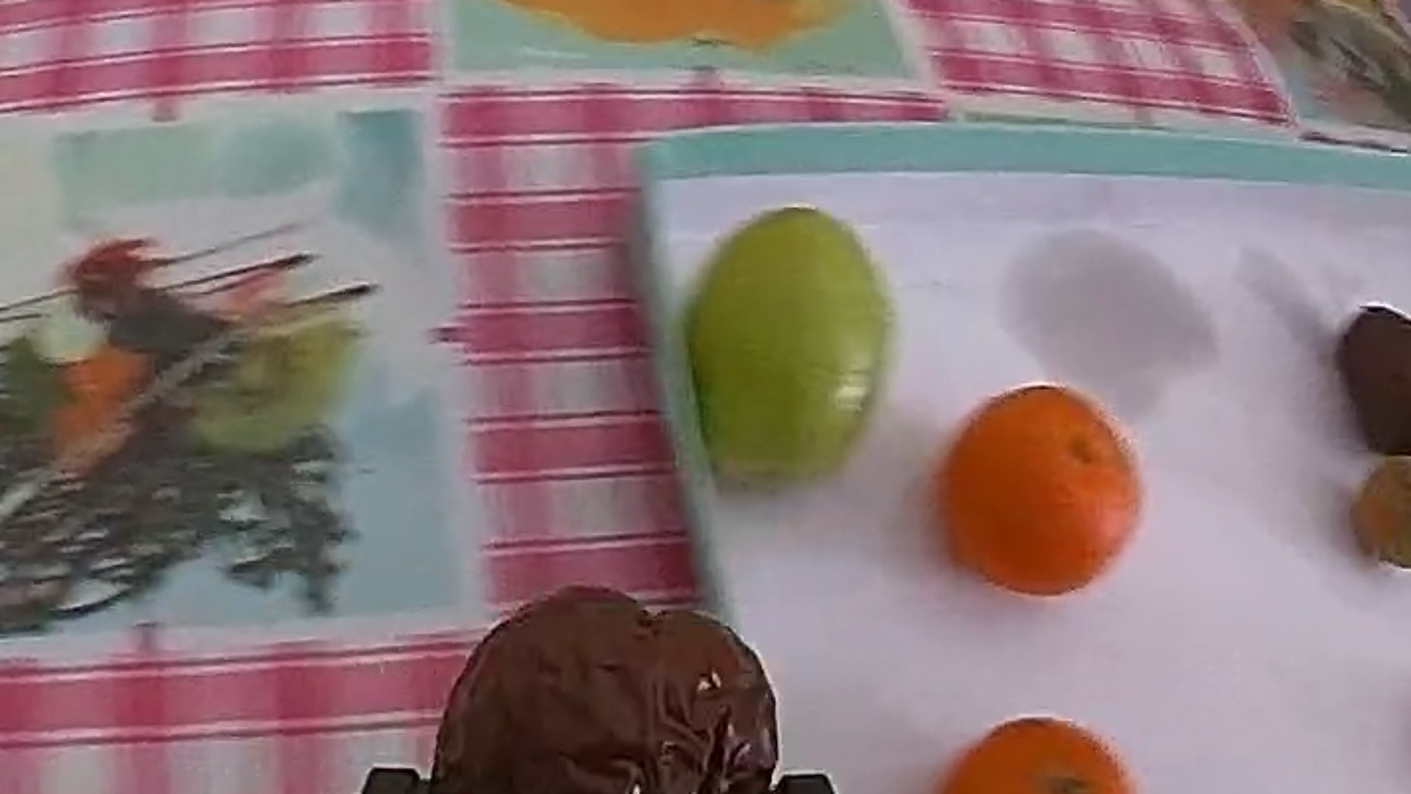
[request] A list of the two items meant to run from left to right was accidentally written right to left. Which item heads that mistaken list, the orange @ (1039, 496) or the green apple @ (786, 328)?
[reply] the orange
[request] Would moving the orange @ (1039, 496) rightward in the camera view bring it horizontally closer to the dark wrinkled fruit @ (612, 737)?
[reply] no
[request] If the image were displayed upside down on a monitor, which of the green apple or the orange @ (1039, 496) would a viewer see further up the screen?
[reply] the orange
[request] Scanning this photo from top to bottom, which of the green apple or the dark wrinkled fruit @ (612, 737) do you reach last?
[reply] the dark wrinkled fruit
